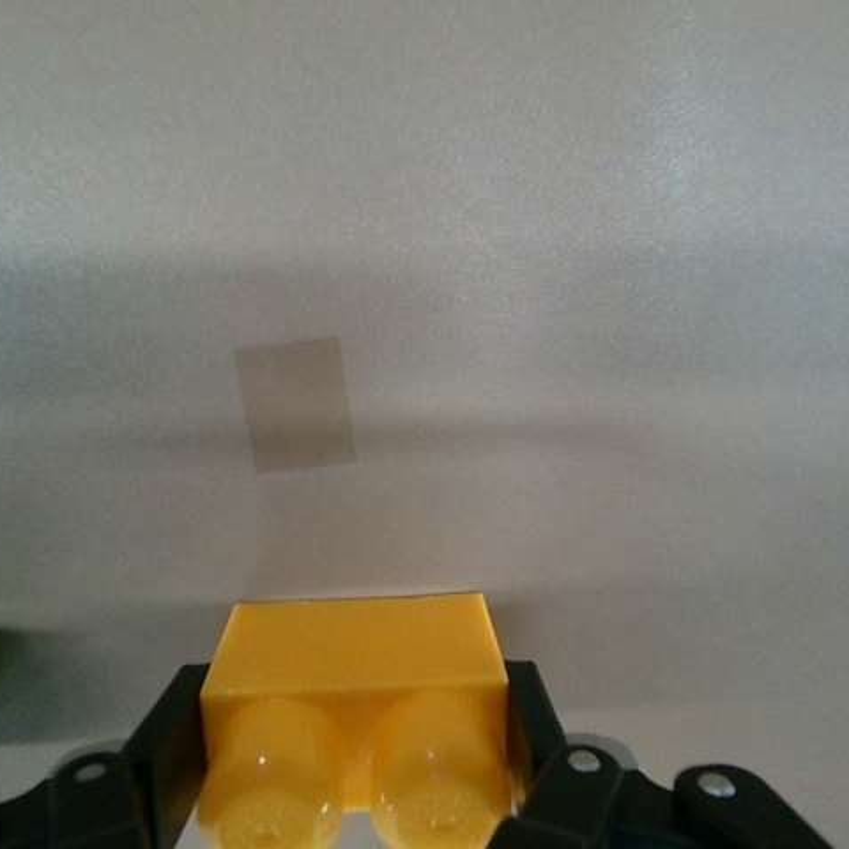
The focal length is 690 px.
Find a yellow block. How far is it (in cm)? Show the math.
Location: (352, 703)
Endpoints: (204, 720), (506, 720)
Apparent span = 506 - 204 = 302 px
Actual span: about 6.1 cm
Distance from the camera = focal length * actual span / apparent span = 690 * 6.1 / 302 = 13.9 cm
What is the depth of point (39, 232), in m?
0.15
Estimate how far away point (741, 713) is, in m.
0.19
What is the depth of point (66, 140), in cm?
14.6
